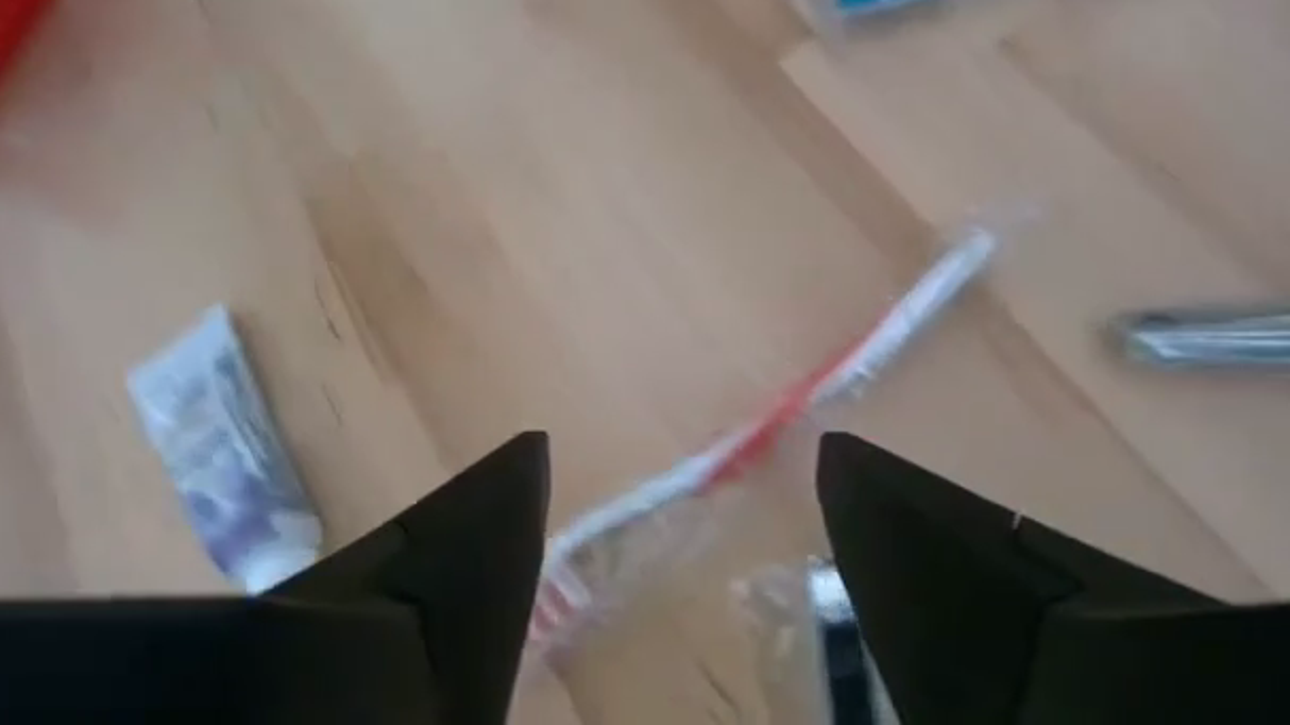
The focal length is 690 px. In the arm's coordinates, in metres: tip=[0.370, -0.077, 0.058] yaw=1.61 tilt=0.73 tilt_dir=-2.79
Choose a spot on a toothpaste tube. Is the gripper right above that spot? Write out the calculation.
Toothpaste tube: pixel (192, 385)
Where the gripper would land: (736, 511)
Error right in the image: about -0.151 m
Error up in the image: about 0.037 m
Image right, in the arm's axes = (cos(yaw), sin(yaw)) = (cos(1.61), sin(1.61)) = (-0.039, 0.999)
Image up, in the arm's axes = (-sin(yaw), cos(yaw)) = (-0.999, -0.039)
Move = error right * image right + error up * image up = -0.151 * (-0.039, 0.999) + 0.037 * (-0.999, -0.039) = (-0.031, -0.152) m
New position = tip + move = (0.370, -0.077) + (-0.031, -0.152) = (0.339, -0.229) m
Distance to move = sqrt((-0.031)^2 + (-0.152)^2) = 0.155 m
Lined up (within 0.02 m)? 0.155 >= 0.02, so no
